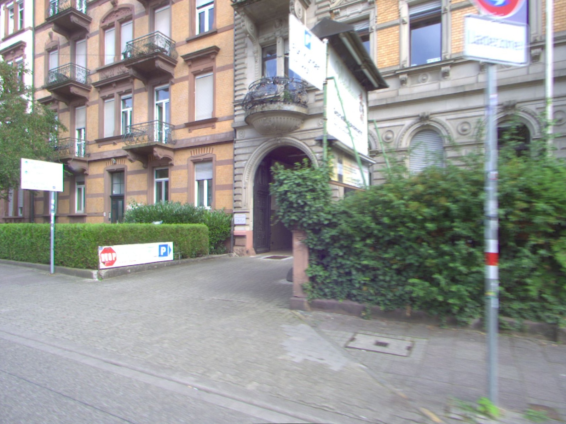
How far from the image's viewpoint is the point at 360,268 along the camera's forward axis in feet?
17.1

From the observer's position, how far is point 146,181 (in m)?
16.5

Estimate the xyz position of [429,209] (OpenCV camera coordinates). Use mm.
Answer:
(1951, -31, 4561)

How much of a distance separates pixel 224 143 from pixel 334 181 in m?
9.10

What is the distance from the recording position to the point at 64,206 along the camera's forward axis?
65.1 ft

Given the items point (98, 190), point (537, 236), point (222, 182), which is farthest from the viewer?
point (98, 190)

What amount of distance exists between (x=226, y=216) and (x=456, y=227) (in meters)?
10.6

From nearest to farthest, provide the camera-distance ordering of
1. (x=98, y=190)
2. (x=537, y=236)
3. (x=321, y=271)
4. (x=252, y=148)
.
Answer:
1. (x=537, y=236)
2. (x=321, y=271)
3. (x=252, y=148)
4. (x=98, y=190)

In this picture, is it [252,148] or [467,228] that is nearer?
[467,228]

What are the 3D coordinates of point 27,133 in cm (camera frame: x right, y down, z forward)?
(-1119, -333, 1557)

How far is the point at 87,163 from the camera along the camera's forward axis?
18490 millimetres

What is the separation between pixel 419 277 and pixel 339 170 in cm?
241

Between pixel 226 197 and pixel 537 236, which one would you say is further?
pixel 226 197

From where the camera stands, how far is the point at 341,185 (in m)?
6.48

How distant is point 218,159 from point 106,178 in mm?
7258

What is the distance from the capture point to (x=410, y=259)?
15.8ft

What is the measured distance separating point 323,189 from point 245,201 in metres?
8.36

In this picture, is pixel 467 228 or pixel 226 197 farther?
pixel 226 197

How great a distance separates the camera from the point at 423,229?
4.78 m

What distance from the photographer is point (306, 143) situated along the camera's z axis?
12.3 meters

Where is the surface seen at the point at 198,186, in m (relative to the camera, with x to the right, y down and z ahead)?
(-3.70, -1.07, 15.29)

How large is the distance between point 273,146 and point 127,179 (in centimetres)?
832

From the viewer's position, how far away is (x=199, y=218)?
1389 cm
